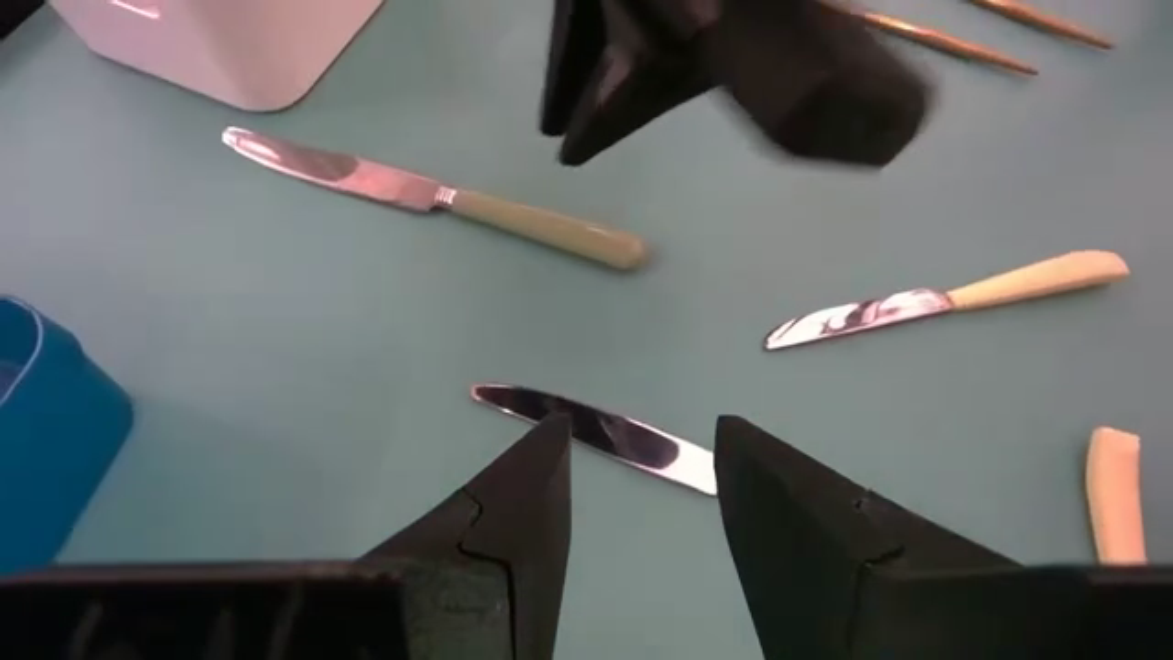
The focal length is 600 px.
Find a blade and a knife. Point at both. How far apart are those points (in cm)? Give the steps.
Blade: pixel (845, 319), depth ≈ 29.0 cm
Knife: pixel (352, 175), depth ≈ 28.9 cm
Gap across the image ≈ 25.1 cm
Depth gap = 29.0 − 28.9 = 0.1 cm
Distance = √(gap across the image² + depth gap²) = √(25.1² + 0.1²) = 25.1 cm
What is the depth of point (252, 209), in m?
0.277
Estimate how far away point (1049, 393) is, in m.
0.287
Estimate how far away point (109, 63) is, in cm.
30.2
